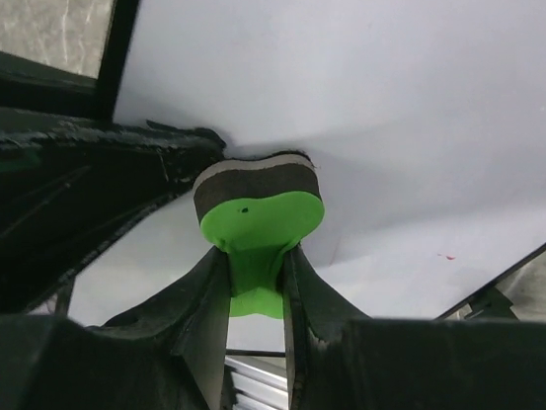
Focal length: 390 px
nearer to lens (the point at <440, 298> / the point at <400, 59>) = The point at <400, 59>.
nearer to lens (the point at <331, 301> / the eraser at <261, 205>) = The point at <331, 301>.
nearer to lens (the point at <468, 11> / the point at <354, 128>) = The point at <468, 11>.
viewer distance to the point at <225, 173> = 11.2 cm.
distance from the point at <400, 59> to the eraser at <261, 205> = 5.5 cm.
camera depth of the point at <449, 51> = 10.6 cm.
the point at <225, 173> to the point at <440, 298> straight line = 16.0 cm.
